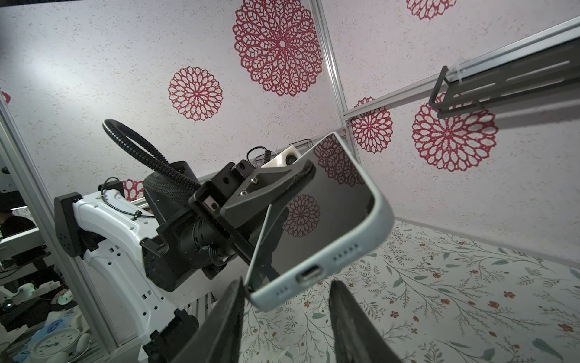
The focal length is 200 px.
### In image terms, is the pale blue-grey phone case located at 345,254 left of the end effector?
no

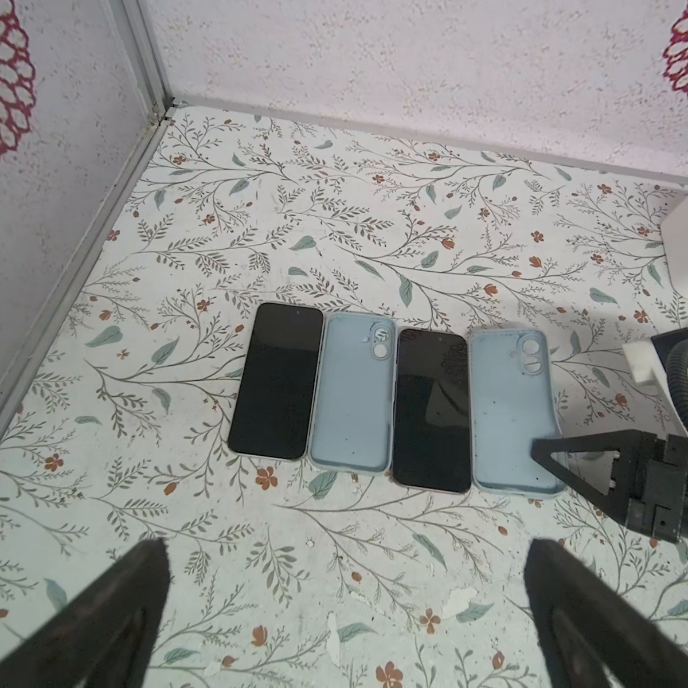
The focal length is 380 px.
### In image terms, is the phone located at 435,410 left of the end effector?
no

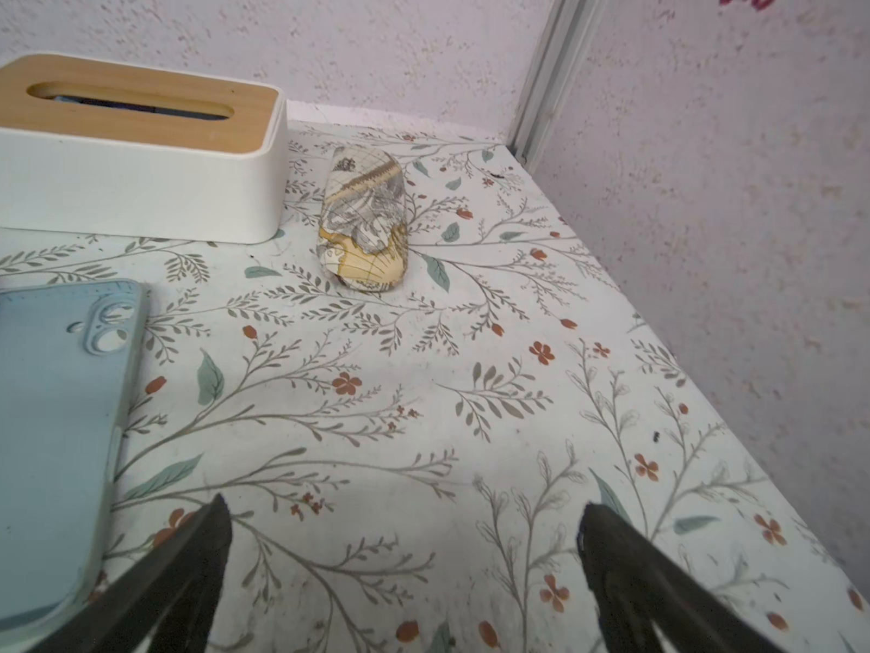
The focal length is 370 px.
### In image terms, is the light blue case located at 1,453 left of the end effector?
yes

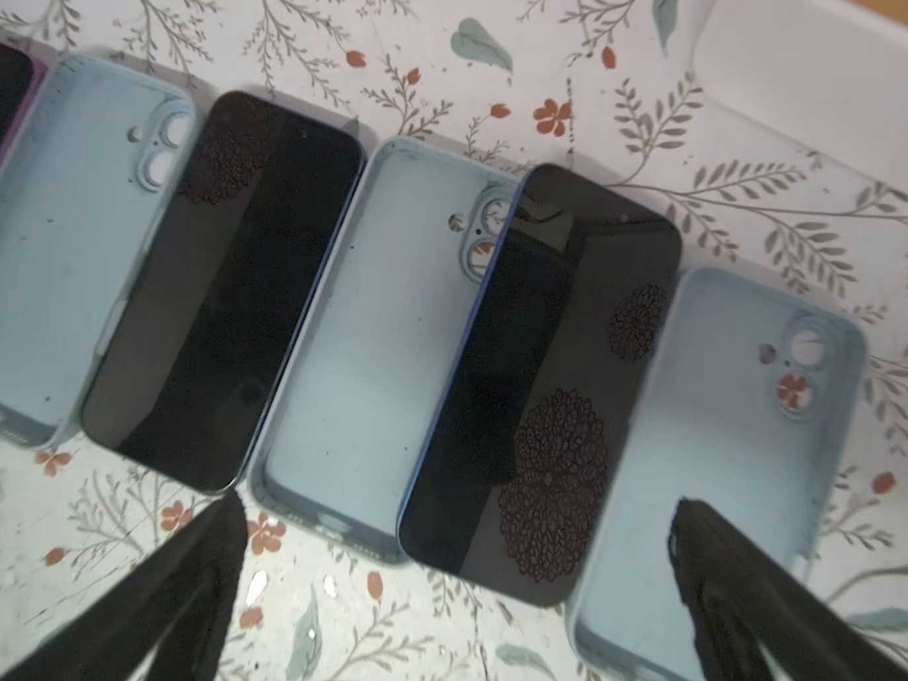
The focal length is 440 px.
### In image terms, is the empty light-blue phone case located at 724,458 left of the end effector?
no

